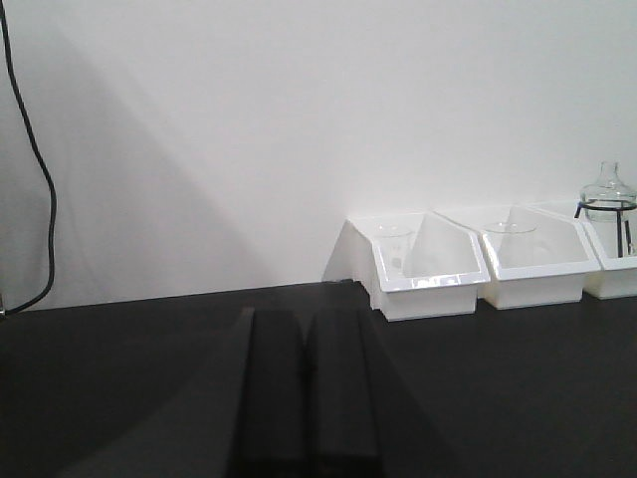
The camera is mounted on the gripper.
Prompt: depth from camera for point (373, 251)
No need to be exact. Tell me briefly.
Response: 69 centimeters or so.

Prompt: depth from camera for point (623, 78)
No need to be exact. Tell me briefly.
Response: 89 centimeters or so.

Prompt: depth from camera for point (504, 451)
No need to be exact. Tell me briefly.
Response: 42 centimeters or so.

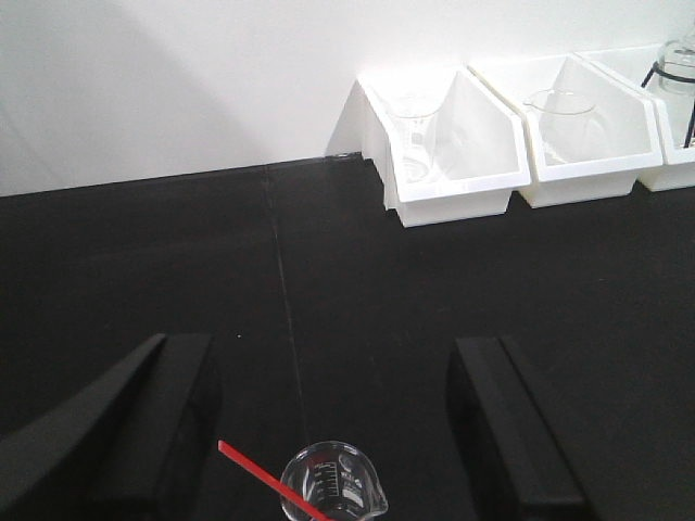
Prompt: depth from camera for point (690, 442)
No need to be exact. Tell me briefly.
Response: 40 centimeters or so.

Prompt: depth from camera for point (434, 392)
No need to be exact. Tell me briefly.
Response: 45 centimeters or so.

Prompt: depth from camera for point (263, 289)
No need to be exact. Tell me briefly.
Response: 57 centimeters or so.

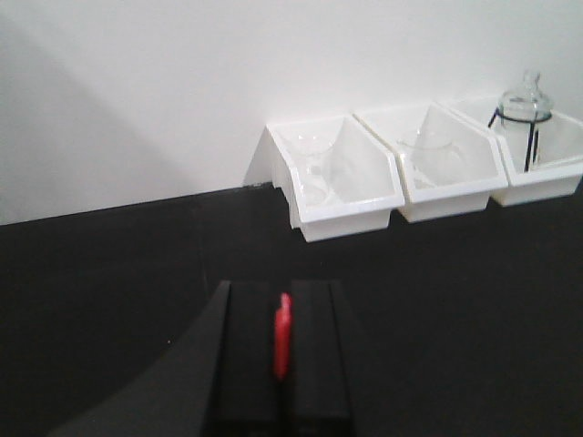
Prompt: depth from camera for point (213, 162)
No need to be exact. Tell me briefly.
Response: 79 centimeters or so.

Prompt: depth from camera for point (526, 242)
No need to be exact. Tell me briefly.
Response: 63 centimeters or so.

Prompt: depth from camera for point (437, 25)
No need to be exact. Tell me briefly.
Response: 76 centimeters or so.

